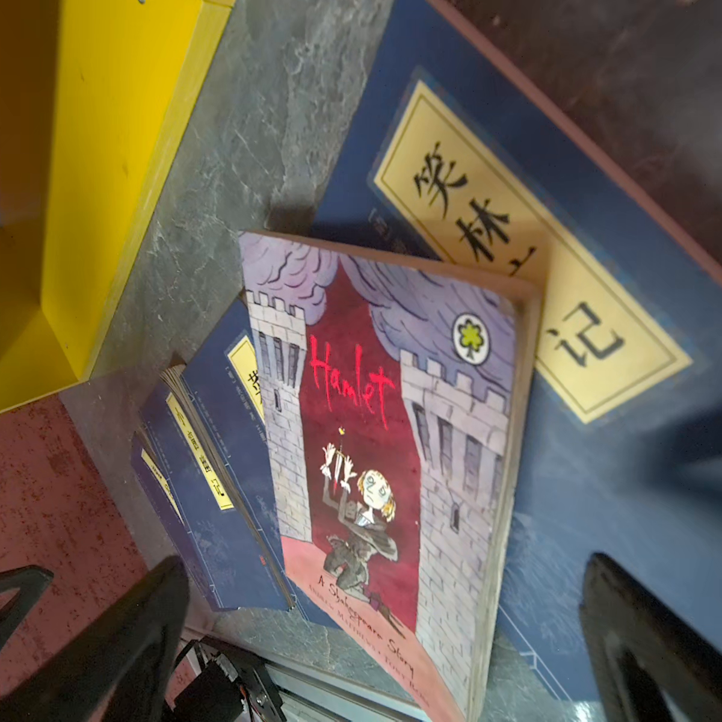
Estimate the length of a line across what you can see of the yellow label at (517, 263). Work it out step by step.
True span ≈ 9.0 cm
Opposite edges: (394, 133), (639, 393)
Span in the image = √((639 − 394)² + (393 − 133)²) = 357 px
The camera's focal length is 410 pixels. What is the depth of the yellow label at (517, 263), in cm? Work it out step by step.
Distance = focal length × true span ÷ span in the image = 410 × 9.0 ÷ 357 = 10.3 cm
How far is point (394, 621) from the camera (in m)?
0.188
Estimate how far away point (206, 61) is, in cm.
17.1
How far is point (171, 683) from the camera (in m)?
0.601
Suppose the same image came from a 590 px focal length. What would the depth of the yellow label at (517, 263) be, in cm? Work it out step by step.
Distance = focal length × true span ÷ span in the image = 590 × 9.0 ÷ 357 = 14.9 cm
